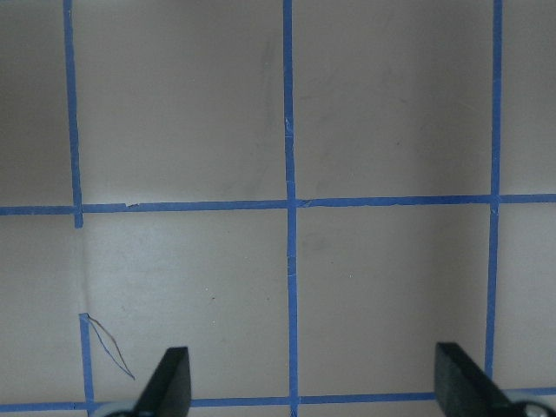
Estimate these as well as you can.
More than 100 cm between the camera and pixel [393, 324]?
nope

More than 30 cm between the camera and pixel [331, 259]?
yep

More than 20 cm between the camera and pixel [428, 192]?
yep

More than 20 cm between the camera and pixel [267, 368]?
yep

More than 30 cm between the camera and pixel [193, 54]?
yep

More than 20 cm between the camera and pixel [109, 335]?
yep

